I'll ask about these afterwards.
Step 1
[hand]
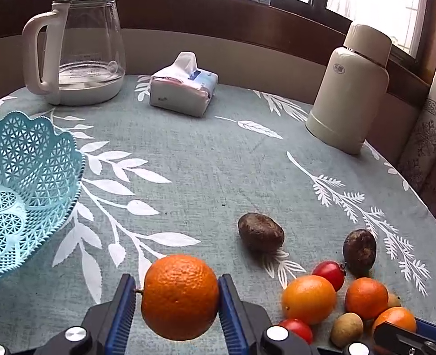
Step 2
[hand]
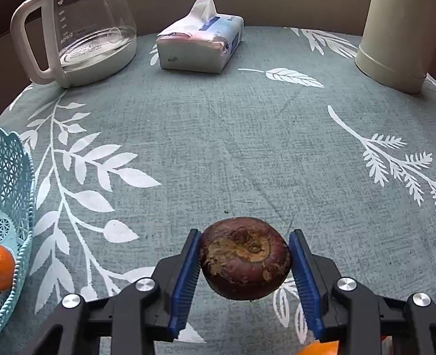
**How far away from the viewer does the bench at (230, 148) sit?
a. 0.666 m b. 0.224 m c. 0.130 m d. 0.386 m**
b. 0.224 m

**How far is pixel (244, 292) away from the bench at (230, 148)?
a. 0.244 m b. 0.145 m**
b. 0.145 m

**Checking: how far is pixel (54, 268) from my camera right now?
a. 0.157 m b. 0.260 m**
a. 0.157 m

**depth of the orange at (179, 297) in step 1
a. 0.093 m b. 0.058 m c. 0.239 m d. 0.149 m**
a. 0.093 m

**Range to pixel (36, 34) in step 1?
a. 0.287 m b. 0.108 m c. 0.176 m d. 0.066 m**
a. 0.287 m

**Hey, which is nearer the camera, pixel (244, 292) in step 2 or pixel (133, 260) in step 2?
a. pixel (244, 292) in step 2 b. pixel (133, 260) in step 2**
a. pixel (244, 292) in step 2

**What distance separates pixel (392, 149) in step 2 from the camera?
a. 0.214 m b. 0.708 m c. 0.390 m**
a. 0.214 m

